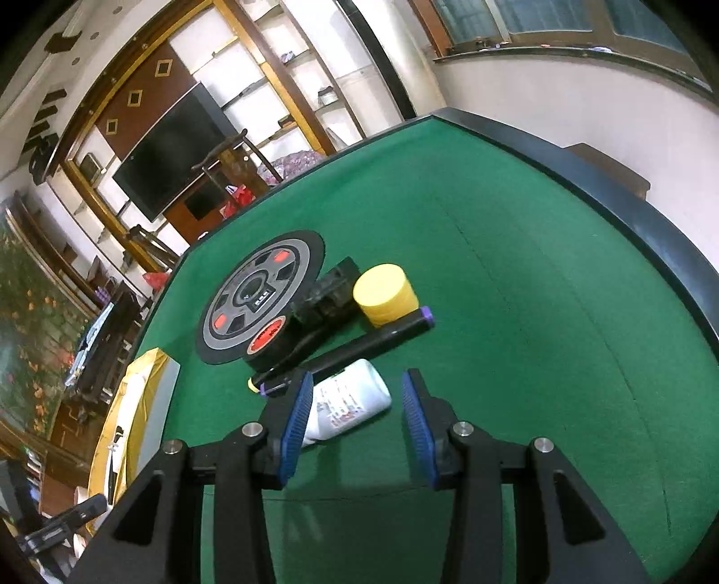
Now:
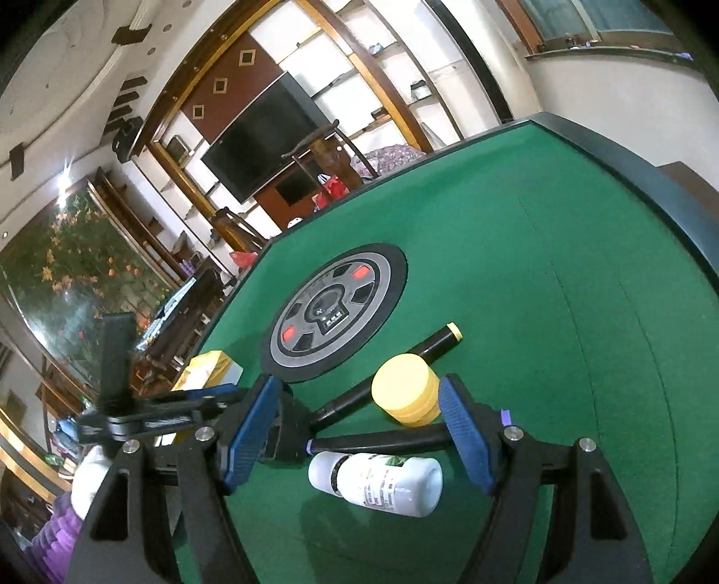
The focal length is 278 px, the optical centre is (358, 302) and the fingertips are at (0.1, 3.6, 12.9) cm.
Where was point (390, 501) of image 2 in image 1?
[355, 402]
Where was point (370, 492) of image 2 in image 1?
[335, 407]
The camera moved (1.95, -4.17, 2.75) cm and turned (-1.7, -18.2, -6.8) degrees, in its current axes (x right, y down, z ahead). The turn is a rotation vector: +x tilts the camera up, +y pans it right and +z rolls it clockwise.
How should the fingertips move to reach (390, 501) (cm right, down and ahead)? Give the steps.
Same point in image 1: (355, 402)
Lens distortion: too large to triangulate
Depth ~ 11.3 cm
Right of the camera ~ 1.6 cm
Down from the camera ~ 10.0 cm
From the fingertips = (right, down, depth) - fingertips = (1.6, 10.0, 11.3) - (0.1, 3.6, 12.9) = (1.5, 6.4, -1.6) cm
Would the fingertips close on that exact spot? no
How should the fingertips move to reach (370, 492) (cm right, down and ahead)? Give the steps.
Same point in image 1: (335, 407)
Lens distortion: too large to triangulate
Depth ~ 11.9 cm
Right of the camera ~ 0.6 cm
Down from the camera ~ 9.9 cm
From the fingertips = (right, down, depth) - fingertips = (0.6, 9.9, 11.9) - (0.1, 3.6, 12.9) = (0.5, 6.3, -1.0) cm
Would the fingertips close on that exact spot? no
